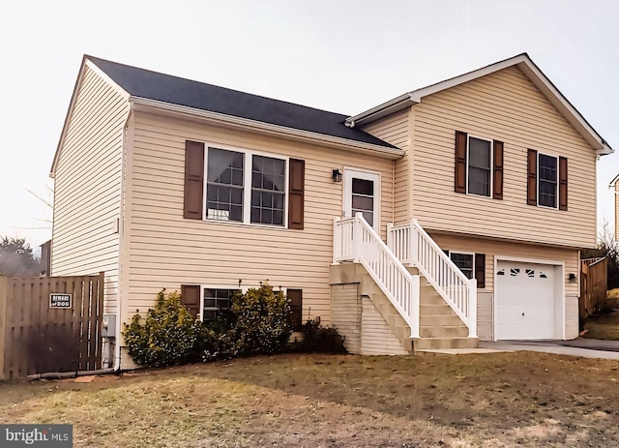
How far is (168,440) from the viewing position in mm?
6086

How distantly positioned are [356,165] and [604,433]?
9086 mm

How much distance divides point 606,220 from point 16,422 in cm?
3492

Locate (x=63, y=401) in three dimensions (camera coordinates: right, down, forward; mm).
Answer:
(-3186, 2291, 7930)

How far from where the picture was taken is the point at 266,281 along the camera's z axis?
503 inches

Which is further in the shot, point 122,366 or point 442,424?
point 122,366

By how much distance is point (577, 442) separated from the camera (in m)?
5.85

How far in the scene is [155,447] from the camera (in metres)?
5.90

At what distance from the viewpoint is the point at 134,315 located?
11.0m

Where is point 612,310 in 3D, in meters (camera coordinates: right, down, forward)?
(10.96, 3.11, 22.16)

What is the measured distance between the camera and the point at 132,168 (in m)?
11.4

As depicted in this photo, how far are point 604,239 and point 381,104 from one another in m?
22.9

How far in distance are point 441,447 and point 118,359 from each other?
22.7ft

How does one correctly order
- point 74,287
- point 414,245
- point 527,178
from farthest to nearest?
point 527,178 > point 414,245 > point 74,287

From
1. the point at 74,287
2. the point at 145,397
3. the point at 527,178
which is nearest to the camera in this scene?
the point at 145,397

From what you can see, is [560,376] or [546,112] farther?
[546,112]

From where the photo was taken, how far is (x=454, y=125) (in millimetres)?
15016

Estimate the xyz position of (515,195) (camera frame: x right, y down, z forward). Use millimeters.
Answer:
(5434, -738, 16125)

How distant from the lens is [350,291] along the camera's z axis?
13.0m

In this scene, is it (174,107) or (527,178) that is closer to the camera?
(174,107)

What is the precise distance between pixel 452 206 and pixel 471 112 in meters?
2.51

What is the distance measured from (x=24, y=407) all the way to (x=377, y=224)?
8.85m

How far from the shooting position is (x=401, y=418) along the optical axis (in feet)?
21.7
